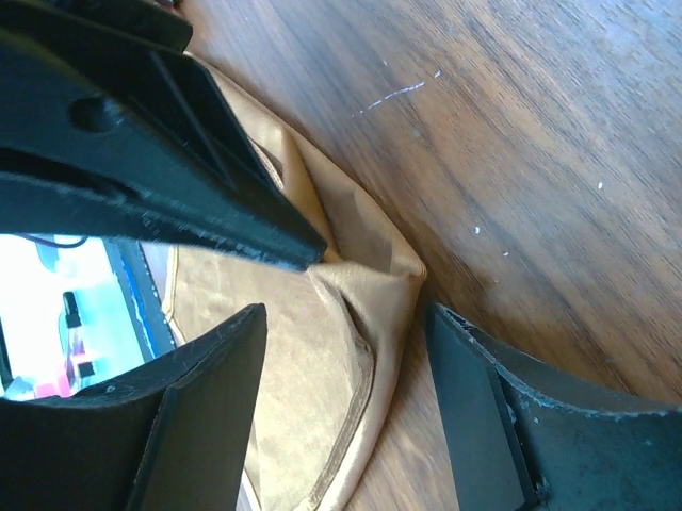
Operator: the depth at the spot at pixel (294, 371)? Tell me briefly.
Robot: Maybe 23.2 centimeters.
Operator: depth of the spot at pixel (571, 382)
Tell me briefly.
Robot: Around 7.8 centimeters.
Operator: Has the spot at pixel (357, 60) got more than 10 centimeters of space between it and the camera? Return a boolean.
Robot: true
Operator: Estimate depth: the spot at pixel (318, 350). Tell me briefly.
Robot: Maybe 21.0 centimeters.
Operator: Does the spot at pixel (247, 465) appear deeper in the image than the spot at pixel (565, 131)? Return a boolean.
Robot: true
